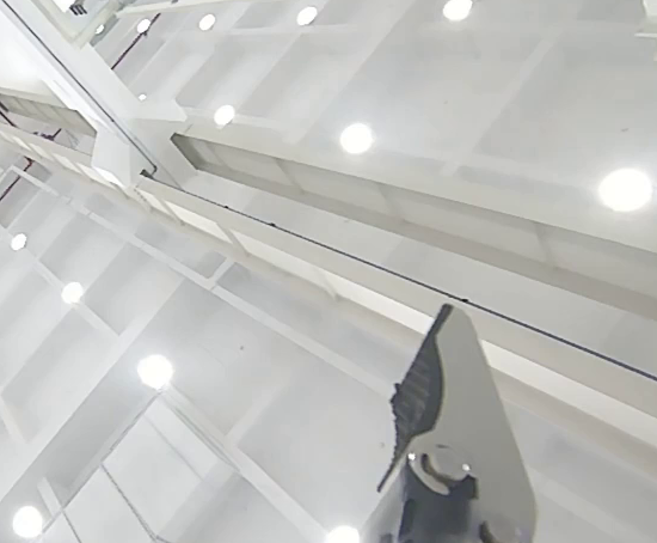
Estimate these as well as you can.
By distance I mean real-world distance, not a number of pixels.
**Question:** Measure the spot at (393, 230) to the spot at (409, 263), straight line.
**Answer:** 1.4 feet.

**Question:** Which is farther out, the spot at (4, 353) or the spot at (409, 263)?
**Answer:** The spot at (4, 353).

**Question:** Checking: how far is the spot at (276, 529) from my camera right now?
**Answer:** 14.8 feet.

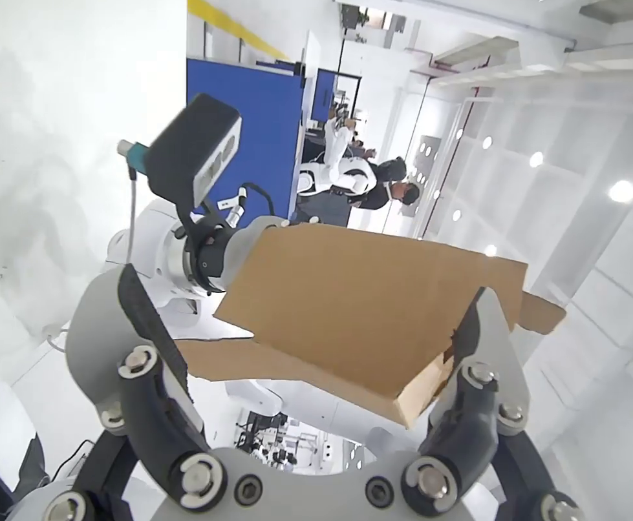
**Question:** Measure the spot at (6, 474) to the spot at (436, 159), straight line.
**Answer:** 28.9 feet.

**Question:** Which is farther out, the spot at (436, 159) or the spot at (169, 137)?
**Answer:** The spot at (436, 159).

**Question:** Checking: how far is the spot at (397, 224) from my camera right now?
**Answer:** 26.3 feet.

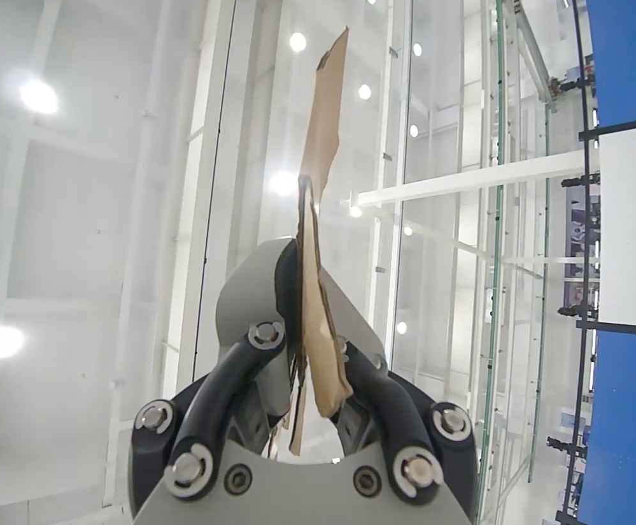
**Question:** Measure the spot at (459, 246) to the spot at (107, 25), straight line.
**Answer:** 20.8 feet.

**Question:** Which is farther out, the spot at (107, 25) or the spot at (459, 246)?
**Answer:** The spot at (459, 246).

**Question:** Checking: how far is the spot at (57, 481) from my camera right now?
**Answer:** 8.9 feet.

